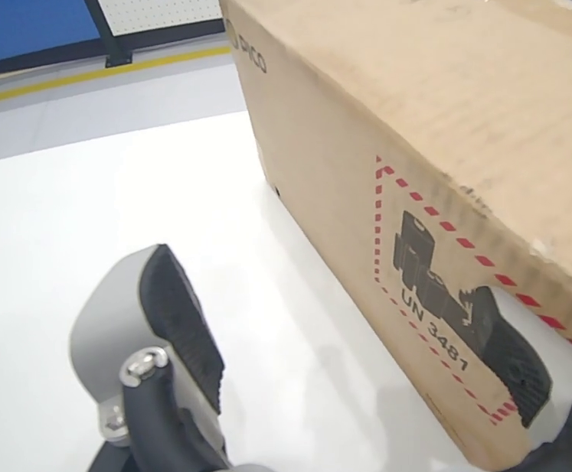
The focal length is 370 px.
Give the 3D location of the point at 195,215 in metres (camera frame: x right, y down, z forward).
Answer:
(-0.081, -0.019, 0.352)

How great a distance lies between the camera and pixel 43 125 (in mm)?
1853

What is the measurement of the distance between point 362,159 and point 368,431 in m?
0.161

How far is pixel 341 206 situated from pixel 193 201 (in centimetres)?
20.4

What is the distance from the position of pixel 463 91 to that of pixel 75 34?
249.0 cm

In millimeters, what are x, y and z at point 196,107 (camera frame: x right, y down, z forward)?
(-406, -591, 1803)

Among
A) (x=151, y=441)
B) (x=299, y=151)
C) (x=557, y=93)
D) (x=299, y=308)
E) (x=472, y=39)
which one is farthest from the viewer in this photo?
(x=299, y=308)

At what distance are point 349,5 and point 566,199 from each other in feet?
0.394

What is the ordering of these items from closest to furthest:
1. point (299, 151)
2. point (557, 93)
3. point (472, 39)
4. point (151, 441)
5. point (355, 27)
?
point (151, 441) → point (557, 93) → point (472, 39) → point (355, 27) → point (299, 151)

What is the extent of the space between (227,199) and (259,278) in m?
0.099

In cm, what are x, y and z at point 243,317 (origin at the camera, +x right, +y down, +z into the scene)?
(-3.1, 6.0, 27.5)

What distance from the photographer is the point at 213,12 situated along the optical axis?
2.146 m

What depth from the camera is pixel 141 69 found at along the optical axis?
6.933 feet

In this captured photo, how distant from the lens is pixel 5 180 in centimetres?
42.4

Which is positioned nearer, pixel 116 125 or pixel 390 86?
pixel 390 86

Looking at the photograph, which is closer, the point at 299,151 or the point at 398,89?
the point at 398,89

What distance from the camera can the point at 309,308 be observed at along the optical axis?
270 mm

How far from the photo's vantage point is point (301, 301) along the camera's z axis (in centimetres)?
27.5

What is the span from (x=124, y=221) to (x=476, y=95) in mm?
325

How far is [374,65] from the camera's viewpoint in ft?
0.438

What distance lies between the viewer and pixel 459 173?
10.2 centimetres

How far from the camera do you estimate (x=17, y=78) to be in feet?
7.221

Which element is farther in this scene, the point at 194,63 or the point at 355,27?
the point at 194,63
